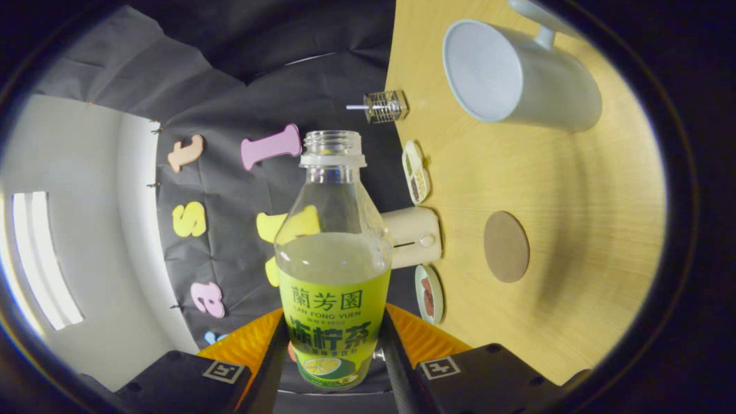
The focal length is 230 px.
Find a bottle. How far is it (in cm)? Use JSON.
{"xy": [330, 243], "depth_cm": 9.4}
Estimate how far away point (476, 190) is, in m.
0.345
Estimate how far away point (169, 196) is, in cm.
99.6
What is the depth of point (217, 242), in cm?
95.1
